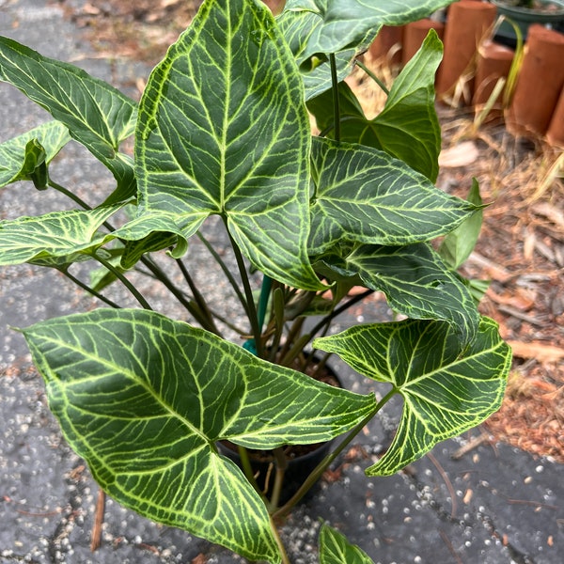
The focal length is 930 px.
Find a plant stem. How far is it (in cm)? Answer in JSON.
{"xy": [248, 298], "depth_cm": 97.7}
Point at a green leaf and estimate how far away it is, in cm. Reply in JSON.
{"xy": [179, 416], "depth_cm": 84.8}
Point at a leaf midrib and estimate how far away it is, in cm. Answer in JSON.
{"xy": [127, 375], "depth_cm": 80.7}
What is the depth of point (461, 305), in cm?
91.9
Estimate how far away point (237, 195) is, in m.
0.863
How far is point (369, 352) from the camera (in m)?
0.947
